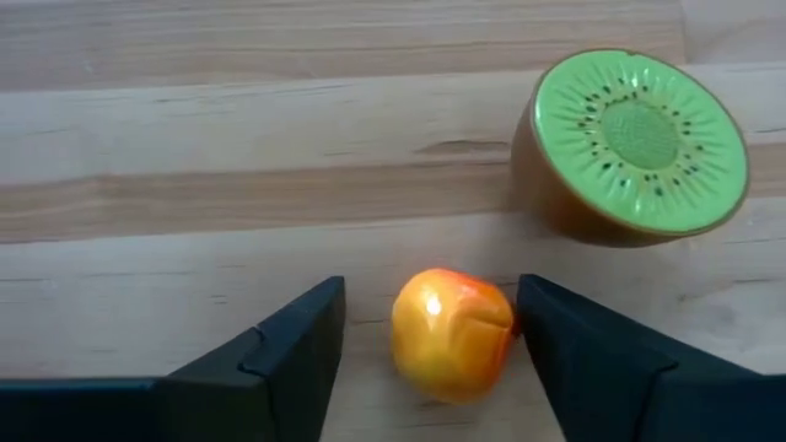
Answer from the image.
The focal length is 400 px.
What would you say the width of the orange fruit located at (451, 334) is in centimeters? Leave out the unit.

2.8

